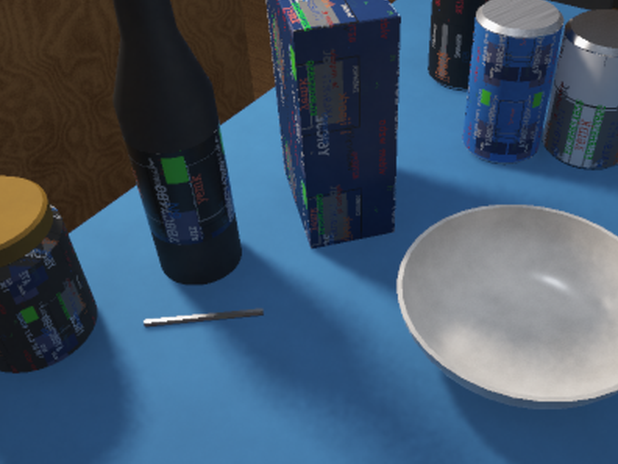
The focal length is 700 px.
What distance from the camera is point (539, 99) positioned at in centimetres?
54.2

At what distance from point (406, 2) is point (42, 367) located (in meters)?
0.592

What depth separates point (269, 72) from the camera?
222.4cm

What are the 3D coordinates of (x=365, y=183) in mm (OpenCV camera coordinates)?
(40, -34, 491)

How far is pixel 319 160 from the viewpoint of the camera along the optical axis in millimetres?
468

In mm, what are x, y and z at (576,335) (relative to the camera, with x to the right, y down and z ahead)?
(173, 67, 440)

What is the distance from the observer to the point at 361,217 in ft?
1.677

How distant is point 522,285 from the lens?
0.475 metres

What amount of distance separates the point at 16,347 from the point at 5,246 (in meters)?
0.075

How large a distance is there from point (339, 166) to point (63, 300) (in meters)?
0.195

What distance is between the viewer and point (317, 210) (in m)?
0.497

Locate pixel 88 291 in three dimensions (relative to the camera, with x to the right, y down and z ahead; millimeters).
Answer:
(-144, 39, 463)

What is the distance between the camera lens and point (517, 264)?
48.3 cm

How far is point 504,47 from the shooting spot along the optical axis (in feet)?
1.679

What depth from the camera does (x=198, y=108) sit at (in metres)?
0.416
